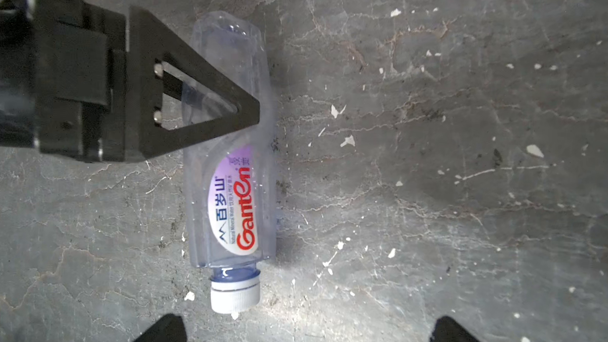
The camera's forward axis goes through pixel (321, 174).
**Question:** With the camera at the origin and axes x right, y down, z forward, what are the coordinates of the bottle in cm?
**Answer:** (-5.0, -0.9, 16.6)

